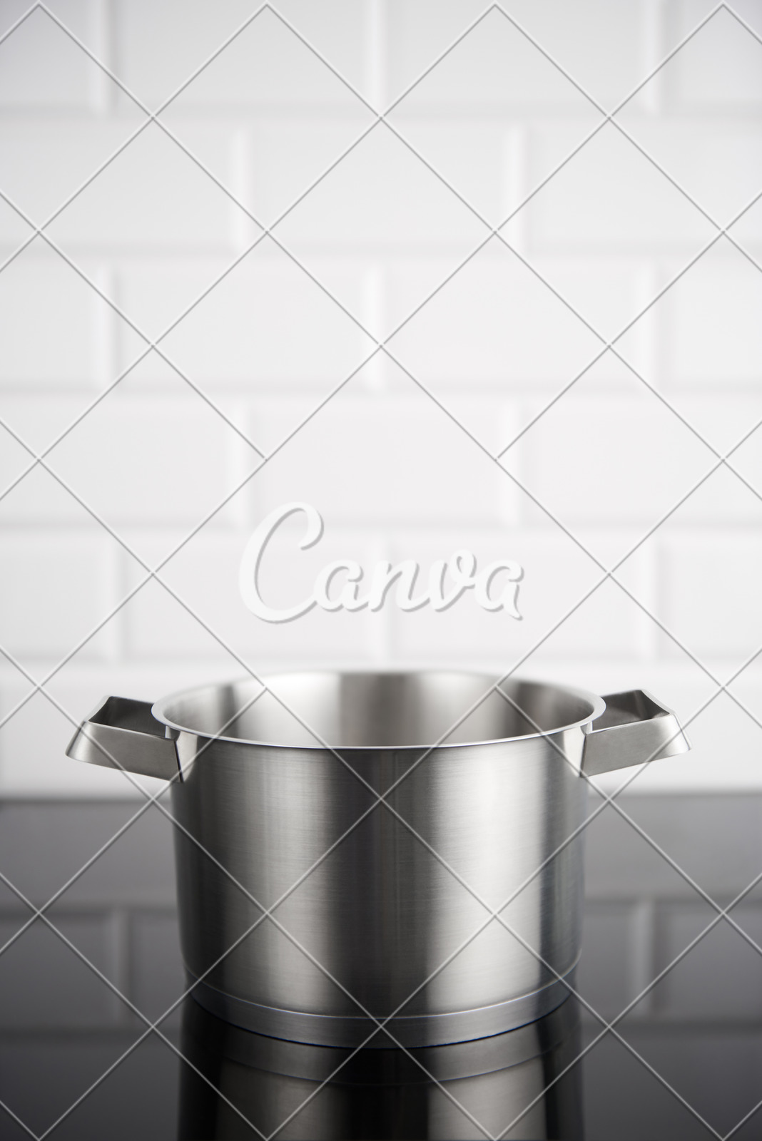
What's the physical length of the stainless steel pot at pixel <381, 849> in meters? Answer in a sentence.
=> I make the stainless steel pot at pixel <381, 849> about 0.261 metres.
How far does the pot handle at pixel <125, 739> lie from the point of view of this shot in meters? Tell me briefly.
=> 0.669 metres, roughly.
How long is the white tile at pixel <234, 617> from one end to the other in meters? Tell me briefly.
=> About 0.169 metres, I think.
